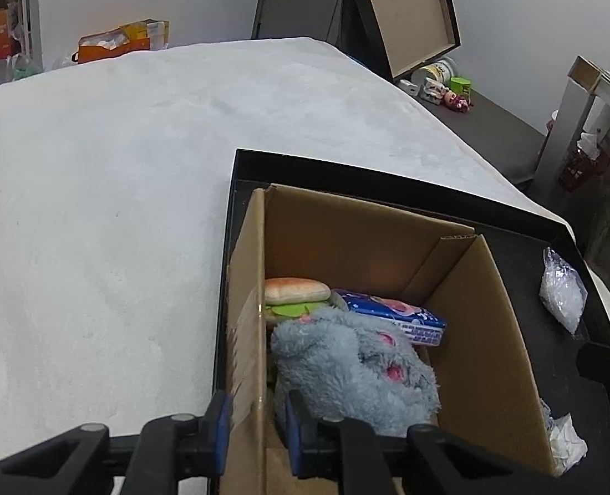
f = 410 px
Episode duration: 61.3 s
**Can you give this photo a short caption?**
A robot gripper reaches toward a box of assorted items.

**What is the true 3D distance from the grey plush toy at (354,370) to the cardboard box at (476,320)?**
0.11 meters.

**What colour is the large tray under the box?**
The tray is black.

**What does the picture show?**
A gripper is positioned by an open cardboard box holding a fluffy toy, a toy bun and a blue packet, with a large white surface beside it.

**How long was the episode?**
61.3 s

